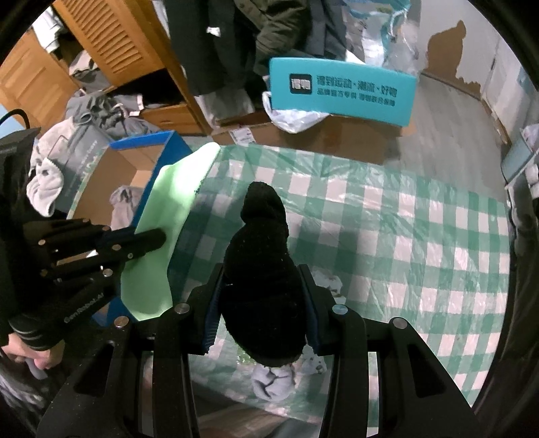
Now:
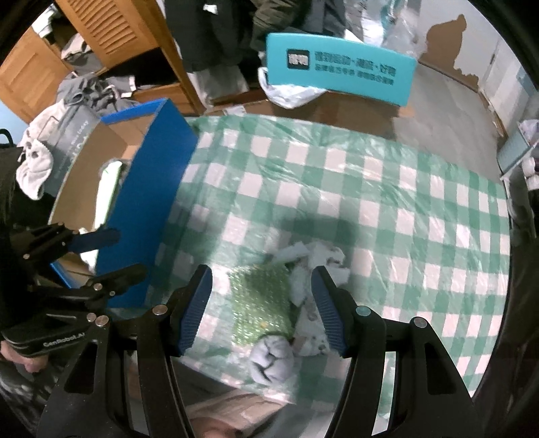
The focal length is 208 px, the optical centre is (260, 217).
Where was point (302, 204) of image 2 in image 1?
[303, 234]
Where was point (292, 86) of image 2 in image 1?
[295, 110]
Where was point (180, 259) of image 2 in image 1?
[189, 285]
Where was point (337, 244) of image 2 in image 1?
[335, 273]
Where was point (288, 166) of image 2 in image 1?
[290, 198]
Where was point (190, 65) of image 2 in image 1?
[196, 89]
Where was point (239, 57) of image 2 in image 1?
[243, 80]
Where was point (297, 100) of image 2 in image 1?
[300, 124]
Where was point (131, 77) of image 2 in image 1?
[139, 96]
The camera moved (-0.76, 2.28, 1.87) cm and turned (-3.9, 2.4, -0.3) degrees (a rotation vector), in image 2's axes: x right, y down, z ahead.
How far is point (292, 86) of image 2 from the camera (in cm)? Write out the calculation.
Match in image 1: (295, 110)
Lens distortion: too large to triangulate
Depth ~ 41.5 cm
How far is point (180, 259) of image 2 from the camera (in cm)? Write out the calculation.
Match in image 1: (189, 285)
Lens distortion: too large to triangulate
Depth ~ 26.9 cm
